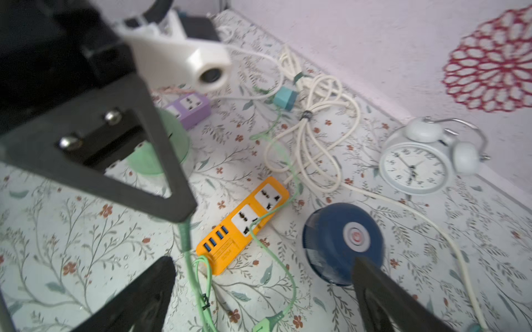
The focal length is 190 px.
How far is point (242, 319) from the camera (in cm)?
25.3
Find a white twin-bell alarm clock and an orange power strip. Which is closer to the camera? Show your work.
White twin-bell alarm clock: at (425, 155), depth ≈ 30.5 cm
Orange power strip: at (226, 241), depth ≈ 26.8 cm
Compare the depths: 26.8 < 30.5
Answer: orange power strip
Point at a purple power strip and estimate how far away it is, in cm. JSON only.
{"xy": [191, 107], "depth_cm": 37.5}
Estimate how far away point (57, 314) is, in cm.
23.4
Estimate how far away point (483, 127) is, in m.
0.40
